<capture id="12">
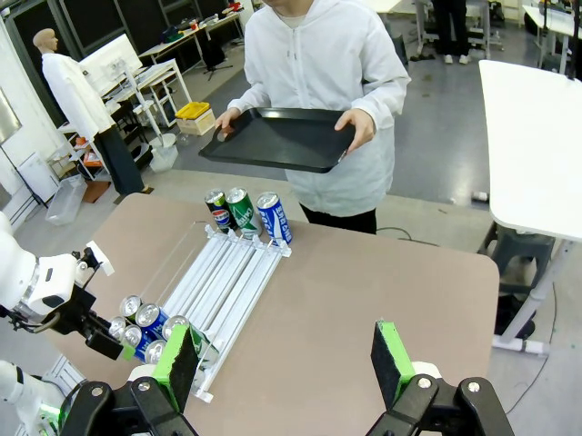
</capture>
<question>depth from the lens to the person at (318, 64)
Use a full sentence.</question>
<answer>In this image, the depth of the person at (318, 64) is roughly 67.9 centimeters.</answer>
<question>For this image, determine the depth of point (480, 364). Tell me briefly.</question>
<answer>Judging by eye, point (480, 364) is 47.9 centimeters from the camera.</answer>
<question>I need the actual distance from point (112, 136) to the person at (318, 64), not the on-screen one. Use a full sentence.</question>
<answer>The distance separating point (112, 136) and the person at (318, 64) is roughly 206.9 centimeters.</answer>
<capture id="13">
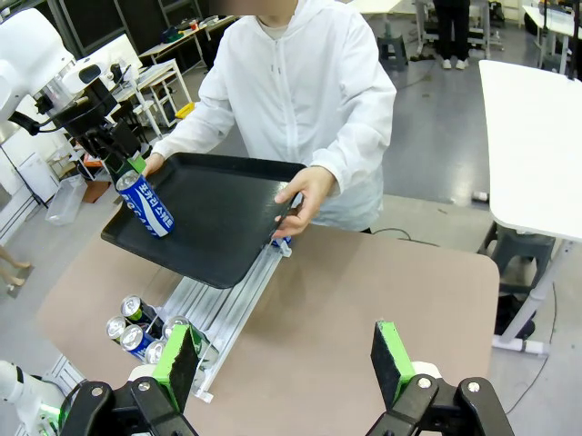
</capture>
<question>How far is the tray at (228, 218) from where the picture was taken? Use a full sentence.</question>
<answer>From where the picture was taken, the tray at (228, 218) is about 61.3 centimeters away.</answer>
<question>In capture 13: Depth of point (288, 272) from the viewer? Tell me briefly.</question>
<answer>Point (288, 272) sits 72.1 centimeters from the camera.</answer>
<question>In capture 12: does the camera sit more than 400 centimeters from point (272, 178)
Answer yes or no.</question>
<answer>No</answer>
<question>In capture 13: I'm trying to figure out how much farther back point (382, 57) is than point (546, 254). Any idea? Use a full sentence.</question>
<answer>The additional distance from the camera to point (382, 57), beyond point (546, 254), is 233.3 centimeters.</answer>
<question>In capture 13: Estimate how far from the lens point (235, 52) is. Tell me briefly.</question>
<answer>The depth of point (235, 52) is 65.6 centimeters.</answer>
